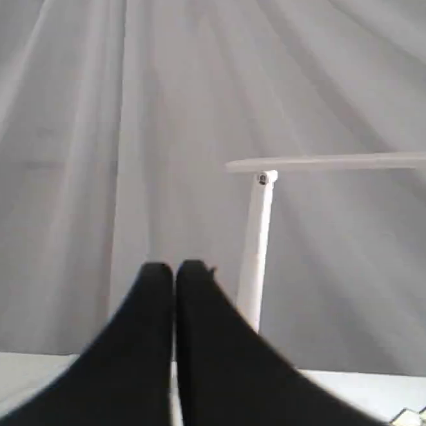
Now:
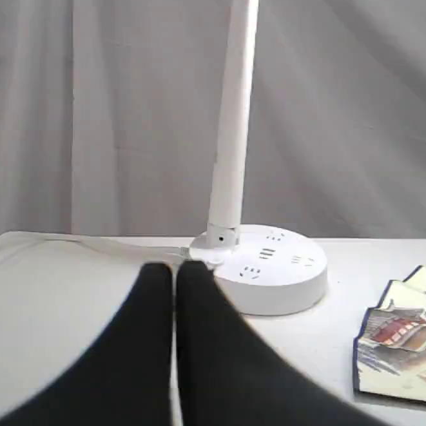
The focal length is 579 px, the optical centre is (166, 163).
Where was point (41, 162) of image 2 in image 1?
[84, 256]
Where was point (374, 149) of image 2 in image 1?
[391, 254]
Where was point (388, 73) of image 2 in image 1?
[403, 186]
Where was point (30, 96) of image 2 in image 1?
[78, 197]
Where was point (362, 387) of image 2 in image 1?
out of view
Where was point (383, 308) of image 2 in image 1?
out of view
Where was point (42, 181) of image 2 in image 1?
[84, 273]
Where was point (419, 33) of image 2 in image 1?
out of view
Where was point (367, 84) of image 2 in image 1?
[384, 195]
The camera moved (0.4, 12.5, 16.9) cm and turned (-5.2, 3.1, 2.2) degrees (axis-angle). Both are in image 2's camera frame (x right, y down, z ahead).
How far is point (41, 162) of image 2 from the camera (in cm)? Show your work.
Same point in image 1: (84, 256)
Lens distortion: small
Without the rotation = (84, 256) rotated by (5.2, -3.1, -2.2) degrees = (55, 207)
Shift in y = 207 - 162 = 45 px
Pixels from centre = 207 - 163 = 44 px
Depth = (focal length * move down - pixels from centre * move ahead) / shift = (579 * 12.5 - 44 * 16.9) / 45 = (7237.5 - 743.6) / 45 = 6493.9 / 45 = 144.3 cm
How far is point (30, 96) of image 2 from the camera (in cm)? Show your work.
Same point in image 1: (78, 197)
Lens distortion: small
Without the rotation = (78, 197) rotated by (5.2, -3.1, -2.2) degrees = (46, 148)
Shift in y = 148 - 96 = 52 px
Pixels from centre = 148 - 163 = -15 px
Depth = (focal length * move down - pixels from centre * move ahead) / shift = (579 * 12.5 - (-15) * 16.9) / 52 = (7237.5 - (-253.5)) / 52 = 7491 / 52 = 144.1 cm
